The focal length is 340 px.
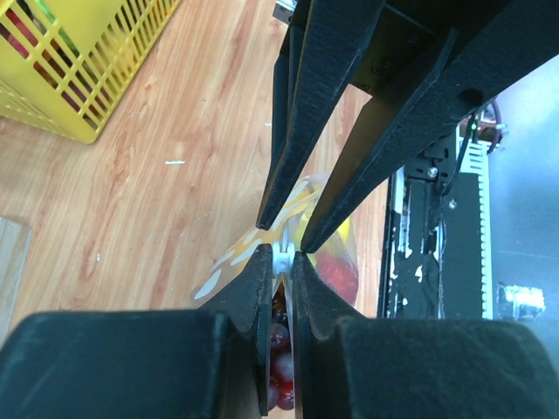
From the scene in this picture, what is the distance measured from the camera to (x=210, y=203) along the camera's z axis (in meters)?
0.453

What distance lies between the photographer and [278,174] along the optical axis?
0.124 meters

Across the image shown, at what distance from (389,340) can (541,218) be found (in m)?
0.549

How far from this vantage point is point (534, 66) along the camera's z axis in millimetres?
87

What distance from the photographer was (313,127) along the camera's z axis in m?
0.111

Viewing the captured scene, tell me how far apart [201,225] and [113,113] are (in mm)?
220

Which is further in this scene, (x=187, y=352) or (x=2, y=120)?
(x=2, y=120)

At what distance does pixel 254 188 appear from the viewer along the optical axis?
0.462m

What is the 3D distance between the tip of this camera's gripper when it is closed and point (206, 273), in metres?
0.295

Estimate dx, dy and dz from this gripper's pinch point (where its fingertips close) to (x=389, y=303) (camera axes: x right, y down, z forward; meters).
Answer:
(0.129, 0.093, 0.270)

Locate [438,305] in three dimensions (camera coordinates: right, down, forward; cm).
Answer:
(19.0, 11.4, 41.7)

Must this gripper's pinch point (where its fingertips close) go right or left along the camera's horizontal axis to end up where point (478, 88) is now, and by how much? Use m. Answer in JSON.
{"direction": "right", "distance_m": 0.056}

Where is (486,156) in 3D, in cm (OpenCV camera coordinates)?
(29.3, -8.1, 49.0)

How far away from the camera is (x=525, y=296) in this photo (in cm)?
42.6

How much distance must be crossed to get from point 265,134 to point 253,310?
43.1cm

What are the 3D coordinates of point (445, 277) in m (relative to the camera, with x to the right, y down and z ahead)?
(0.203, 0.082, 0.429)

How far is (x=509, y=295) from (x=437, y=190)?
159mm

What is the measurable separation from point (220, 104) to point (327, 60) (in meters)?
0.437

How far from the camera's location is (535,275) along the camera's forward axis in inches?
17.16

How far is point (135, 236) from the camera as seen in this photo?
435 mm

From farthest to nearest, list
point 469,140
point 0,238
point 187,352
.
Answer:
point 469,140, point 0,238, point 187,352

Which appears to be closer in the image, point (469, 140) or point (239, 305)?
point (239, 305)

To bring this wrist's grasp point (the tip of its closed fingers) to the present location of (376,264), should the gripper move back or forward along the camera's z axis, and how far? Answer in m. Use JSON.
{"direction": "forward", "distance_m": 0.285}

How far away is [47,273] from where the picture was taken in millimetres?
415

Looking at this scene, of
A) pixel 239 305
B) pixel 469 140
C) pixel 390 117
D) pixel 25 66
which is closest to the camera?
pixel 239 305

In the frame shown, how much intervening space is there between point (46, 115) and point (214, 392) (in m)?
0.470

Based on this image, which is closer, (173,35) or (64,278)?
(64,278)
